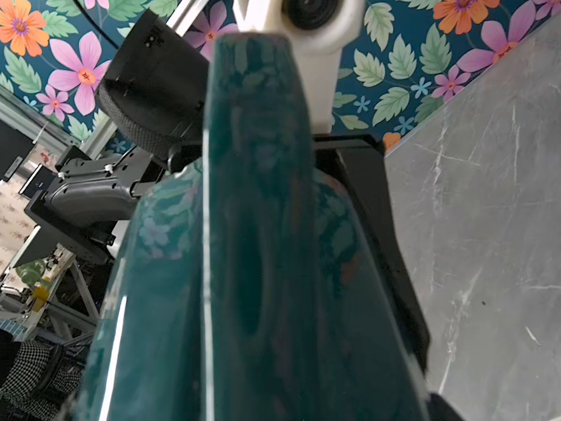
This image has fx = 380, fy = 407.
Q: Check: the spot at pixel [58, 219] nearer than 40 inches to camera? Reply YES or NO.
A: YES
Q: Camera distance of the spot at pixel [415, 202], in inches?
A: About 22.1 inches.
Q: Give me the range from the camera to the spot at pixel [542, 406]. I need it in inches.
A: Roughly 13.3 inches from the viewpoint.
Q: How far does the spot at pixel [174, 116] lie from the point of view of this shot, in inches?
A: The depth is 8.5 inches.
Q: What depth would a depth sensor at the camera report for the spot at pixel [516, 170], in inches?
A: Depth: 18.5 inches.
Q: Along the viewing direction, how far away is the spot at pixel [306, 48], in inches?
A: It's 5.5 inches away.
